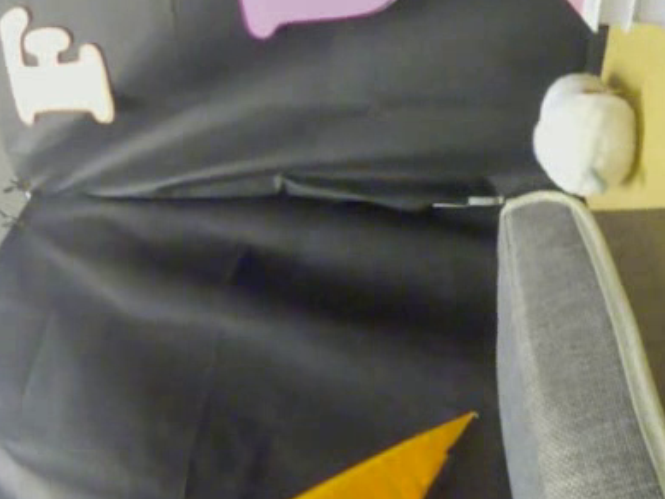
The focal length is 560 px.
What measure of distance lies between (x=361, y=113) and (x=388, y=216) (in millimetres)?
216

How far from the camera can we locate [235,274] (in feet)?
3.256

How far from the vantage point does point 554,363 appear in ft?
0.712

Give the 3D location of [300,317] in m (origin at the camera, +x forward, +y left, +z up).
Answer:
(0.888, 0.056, -0.117)

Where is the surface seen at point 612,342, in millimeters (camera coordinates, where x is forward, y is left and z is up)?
(205, -111, -46)

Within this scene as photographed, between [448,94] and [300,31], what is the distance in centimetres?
29.1

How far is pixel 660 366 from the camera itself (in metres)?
0.211

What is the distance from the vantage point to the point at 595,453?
0.574ft

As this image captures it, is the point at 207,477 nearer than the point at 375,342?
Yes

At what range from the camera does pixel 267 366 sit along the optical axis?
32.54 inches

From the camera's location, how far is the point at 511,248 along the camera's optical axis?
0.287 meters

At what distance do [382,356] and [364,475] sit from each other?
0.690m

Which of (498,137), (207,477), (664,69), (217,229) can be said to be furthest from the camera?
(217,229)

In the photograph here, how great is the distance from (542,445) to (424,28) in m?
0.811

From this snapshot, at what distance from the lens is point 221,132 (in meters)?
1.074

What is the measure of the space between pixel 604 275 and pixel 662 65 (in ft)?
1.214

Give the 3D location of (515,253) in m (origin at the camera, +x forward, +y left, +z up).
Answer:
(0.281, -0.095, -0.003)

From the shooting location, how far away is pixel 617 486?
16.0cm

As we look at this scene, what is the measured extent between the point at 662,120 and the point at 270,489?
2.257 feet

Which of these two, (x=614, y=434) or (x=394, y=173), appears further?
(x=394, y=173)

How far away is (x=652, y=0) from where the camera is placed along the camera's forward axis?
0.347 metres

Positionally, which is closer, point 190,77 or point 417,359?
point 417,359

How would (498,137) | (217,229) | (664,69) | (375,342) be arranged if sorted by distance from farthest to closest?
1. (217,229)
2. (498,137)
3. (375,342)
4. (664,69)
